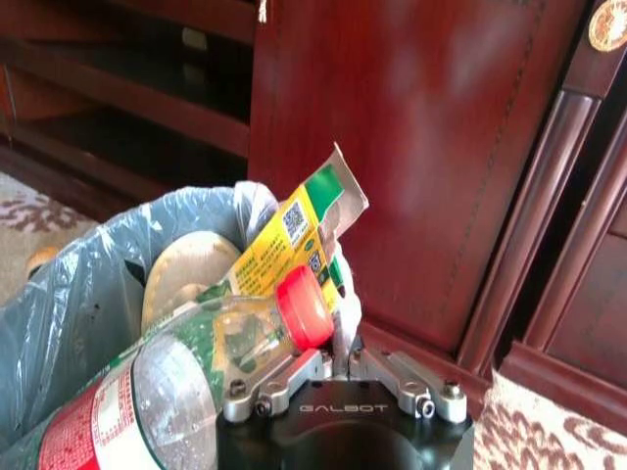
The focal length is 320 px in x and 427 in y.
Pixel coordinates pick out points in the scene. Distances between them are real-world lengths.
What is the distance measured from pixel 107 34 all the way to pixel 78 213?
490 mm

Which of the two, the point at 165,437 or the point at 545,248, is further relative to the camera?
the point at 545,248

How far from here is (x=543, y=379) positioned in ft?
2.083

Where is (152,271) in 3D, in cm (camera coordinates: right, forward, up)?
(-13.7, 26.3, -1.9)

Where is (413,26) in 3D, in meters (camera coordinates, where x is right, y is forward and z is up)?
(0.137, 0.450, 0.228)

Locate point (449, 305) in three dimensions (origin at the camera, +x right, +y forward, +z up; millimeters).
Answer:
(230, 557, -85)

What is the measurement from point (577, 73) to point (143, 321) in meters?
0.524

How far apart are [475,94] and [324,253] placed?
37.4 cm

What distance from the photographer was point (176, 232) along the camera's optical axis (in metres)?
0.265

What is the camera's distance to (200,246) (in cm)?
26.6

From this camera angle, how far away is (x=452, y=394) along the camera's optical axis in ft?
0.383

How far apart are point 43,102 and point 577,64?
119.8 centimetres

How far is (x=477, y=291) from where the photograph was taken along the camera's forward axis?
532mm

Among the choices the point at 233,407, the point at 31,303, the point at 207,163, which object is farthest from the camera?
the point at 207,163

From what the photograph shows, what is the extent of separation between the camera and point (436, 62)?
45.3 centimetres

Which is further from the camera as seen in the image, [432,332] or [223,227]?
[432,332]

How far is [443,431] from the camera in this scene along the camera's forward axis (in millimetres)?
109

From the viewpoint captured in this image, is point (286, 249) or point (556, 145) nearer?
point (286, 249)

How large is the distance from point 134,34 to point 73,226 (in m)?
0.604

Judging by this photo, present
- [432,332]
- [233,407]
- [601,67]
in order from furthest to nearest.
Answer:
1. [432,332]
2. [601,67]
3. [233,407]

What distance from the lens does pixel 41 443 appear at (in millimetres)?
155

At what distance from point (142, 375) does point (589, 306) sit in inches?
29.05

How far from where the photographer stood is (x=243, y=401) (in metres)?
0.110
